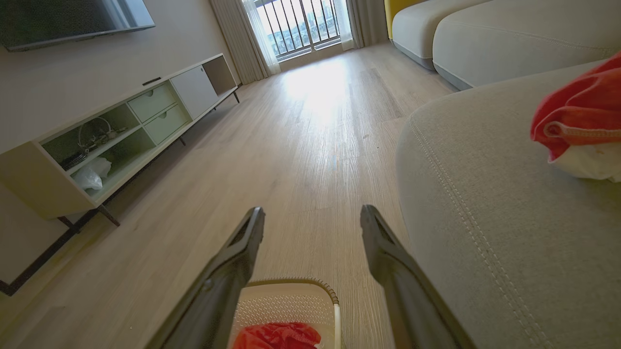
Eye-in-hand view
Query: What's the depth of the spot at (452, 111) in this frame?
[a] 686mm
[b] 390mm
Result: [b] 390mm
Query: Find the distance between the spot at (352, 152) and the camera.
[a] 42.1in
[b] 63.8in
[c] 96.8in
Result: [a] 42.1in
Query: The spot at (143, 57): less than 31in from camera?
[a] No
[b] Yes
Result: [a] No
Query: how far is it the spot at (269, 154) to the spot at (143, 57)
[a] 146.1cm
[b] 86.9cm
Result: [a] 146.1cm
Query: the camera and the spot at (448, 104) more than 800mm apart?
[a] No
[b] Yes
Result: [a] No
